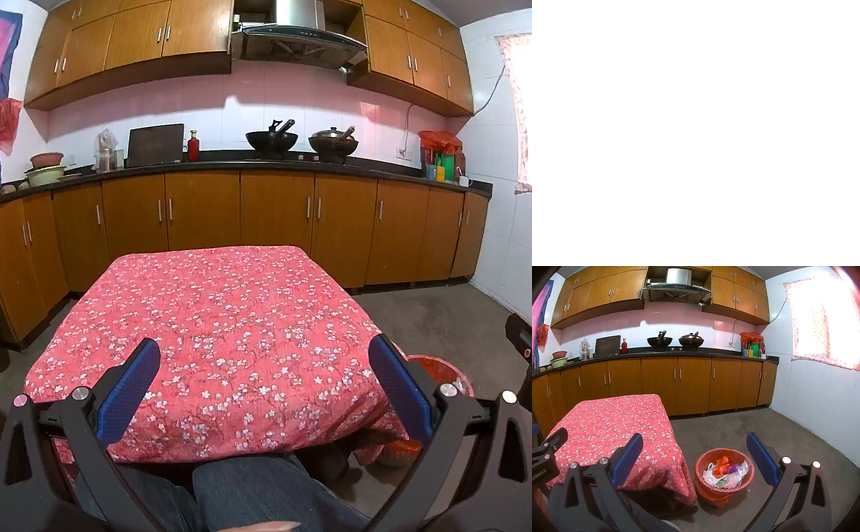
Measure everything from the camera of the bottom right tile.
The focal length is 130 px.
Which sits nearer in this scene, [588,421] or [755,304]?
[588,421]

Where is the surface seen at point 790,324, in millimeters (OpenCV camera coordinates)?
(1438, -1131, 1222)

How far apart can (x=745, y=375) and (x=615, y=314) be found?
2.128 metres

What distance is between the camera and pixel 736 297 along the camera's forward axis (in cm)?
133.1

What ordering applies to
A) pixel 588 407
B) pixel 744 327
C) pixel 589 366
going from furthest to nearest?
pixel 744 327
pixel 589 366
pixel 588 407

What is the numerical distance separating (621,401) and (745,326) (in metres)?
2.310

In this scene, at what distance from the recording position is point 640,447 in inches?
4.33

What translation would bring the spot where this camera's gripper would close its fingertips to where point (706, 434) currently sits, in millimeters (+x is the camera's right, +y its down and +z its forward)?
(115, 313, 1118)

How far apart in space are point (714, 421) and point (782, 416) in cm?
112.0

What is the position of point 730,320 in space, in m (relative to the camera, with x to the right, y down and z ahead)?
(0.612, -1.364, 1.806)

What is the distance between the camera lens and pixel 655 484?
10.68 inches

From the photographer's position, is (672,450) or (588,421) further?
(588,421)

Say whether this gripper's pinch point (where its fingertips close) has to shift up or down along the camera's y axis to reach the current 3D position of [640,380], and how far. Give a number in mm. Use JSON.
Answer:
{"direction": "up", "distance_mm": 230}

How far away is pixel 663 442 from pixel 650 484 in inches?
5.23

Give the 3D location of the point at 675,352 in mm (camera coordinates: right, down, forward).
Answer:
(-201, -490, 1224)

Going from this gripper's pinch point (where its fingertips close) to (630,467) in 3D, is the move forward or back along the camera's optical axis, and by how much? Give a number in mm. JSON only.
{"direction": "back", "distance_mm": 45}

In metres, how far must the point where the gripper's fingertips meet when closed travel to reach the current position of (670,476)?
0.227

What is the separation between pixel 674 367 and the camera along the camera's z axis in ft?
4.161

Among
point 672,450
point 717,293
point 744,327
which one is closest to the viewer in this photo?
point 672,450

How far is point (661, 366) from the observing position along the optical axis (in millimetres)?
1228

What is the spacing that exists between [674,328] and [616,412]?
5.194ft

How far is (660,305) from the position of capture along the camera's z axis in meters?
1.440

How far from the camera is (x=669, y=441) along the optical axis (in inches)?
13.62

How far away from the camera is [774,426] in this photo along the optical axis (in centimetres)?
133.1

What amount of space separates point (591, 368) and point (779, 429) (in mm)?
2265

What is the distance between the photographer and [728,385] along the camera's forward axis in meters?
1.522
